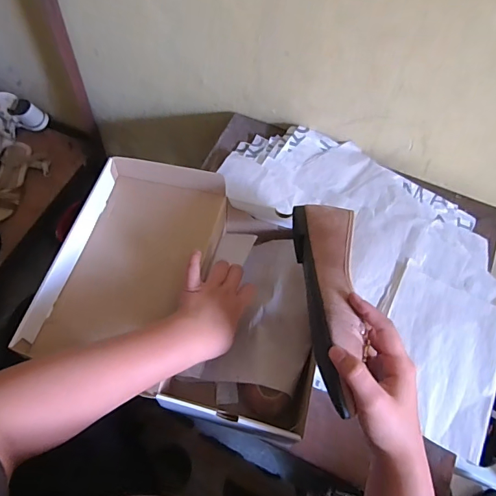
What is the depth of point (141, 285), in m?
0.491
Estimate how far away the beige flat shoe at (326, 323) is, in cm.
41.8
